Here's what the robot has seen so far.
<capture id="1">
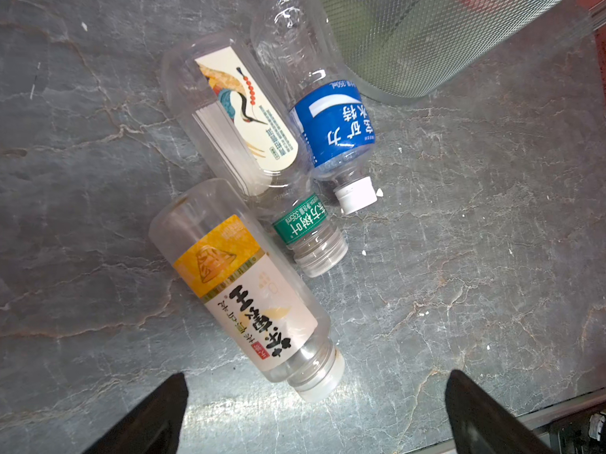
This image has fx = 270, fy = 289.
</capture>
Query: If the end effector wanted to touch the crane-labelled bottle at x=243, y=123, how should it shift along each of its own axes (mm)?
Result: left: 43 millimeters, up: 72 millimeters, forward: 116 millimeters
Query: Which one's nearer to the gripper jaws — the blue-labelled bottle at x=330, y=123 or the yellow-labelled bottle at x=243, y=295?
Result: the yellow-labelled bottle
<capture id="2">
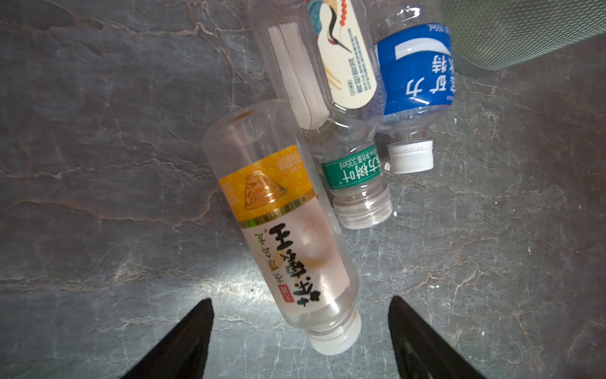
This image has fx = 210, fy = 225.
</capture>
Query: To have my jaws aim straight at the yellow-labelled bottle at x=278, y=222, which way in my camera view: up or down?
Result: up
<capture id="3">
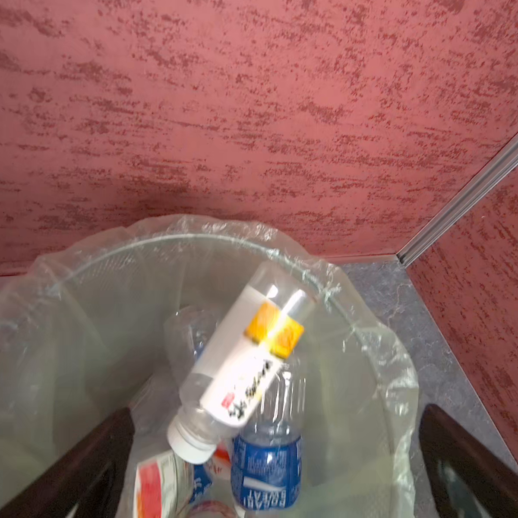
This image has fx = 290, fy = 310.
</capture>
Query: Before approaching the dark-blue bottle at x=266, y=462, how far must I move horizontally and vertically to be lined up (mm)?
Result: left: 6 millimeters, down: 168 millimeters
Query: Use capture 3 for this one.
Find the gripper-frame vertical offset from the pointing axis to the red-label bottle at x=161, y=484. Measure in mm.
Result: down: 122 millimeters
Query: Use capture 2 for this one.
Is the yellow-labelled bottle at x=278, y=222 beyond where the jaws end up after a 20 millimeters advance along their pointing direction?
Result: yes
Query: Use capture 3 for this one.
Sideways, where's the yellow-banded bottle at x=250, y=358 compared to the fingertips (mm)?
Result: left: 15 millimeters
